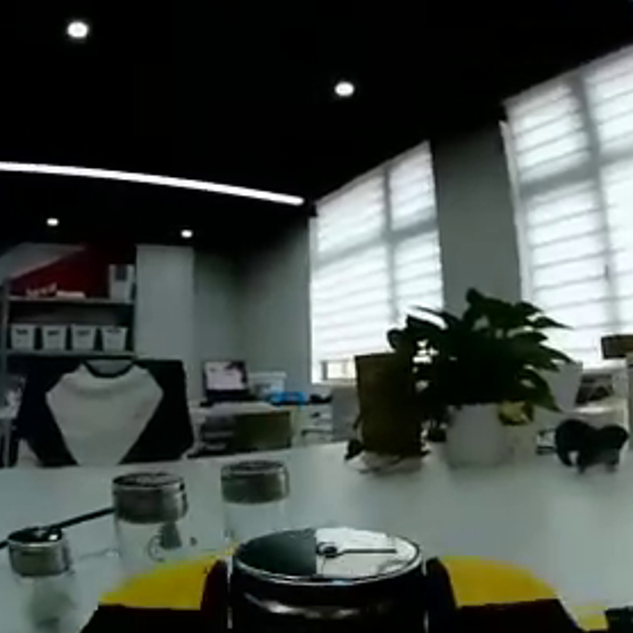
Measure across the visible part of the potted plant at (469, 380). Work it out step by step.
Actual span ≈ 28.9 cm
Edges: (420, 403), (547, 346)
Span in the image = sqrt((547 - 420)^2 + (403 - 346)^2) = 139 px
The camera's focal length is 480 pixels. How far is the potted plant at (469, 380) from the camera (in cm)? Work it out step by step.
Depth = focal length * actual span / span in the image = 480 * 28.9 / 139 = 99.8 cm
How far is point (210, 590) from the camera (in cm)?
9.2
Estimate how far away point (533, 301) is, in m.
2.62
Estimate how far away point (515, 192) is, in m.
2.66
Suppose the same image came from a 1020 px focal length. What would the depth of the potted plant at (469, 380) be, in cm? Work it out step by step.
Depth = focal length * actual span / span in the image = 1020 * 28.9 / 139 = 212.1 cm
